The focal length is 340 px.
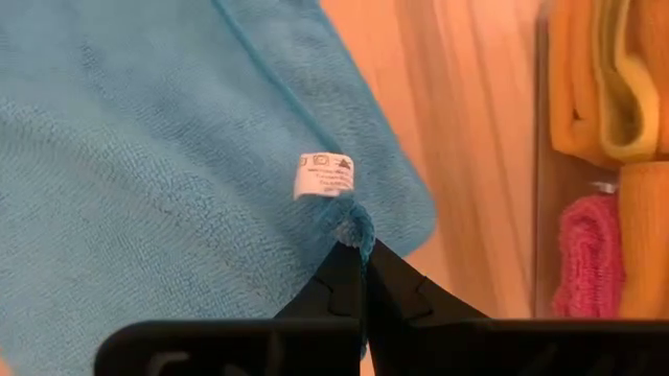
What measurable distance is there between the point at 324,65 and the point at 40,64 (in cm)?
13.5

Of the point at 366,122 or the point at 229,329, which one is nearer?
the point at 229,329

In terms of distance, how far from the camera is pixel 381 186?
177 millimetres

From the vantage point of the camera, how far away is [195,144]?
0.536 ft

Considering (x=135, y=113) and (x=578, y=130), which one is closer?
(x=135, y=113)

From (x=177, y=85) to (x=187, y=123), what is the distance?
0.068 feet

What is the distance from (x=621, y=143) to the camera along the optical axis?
0.535 ft

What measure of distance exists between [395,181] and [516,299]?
117 mm

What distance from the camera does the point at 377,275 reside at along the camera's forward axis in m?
0.08

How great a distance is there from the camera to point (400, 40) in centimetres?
20.0

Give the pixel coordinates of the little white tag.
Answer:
(323, 174)

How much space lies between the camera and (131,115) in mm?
161

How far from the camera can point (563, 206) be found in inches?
8.62

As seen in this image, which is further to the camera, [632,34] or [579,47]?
[579,47]

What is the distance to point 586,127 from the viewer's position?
17.9 centimetres

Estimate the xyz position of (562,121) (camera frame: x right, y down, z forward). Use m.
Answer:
(0.131, -0.039, 0.191)

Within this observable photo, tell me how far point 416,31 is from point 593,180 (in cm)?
15.4

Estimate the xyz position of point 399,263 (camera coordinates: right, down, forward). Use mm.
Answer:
(16, 18, 83)
